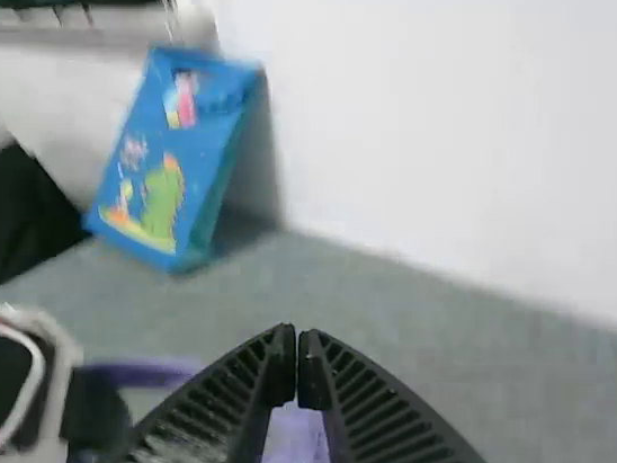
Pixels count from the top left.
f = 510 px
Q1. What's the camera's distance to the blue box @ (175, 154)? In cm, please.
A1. Approx. 64.1 cm

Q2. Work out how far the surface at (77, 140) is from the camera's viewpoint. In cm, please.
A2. Approx. 100.8 cm

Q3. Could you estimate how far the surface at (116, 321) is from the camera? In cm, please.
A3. Approx. 55.1 cm

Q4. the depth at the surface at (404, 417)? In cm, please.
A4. Approx. 9.2 cm

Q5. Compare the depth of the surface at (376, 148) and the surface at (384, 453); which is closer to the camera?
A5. The surface at (384, 453)

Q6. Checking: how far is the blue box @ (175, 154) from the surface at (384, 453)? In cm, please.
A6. Approx. 59.9 cm

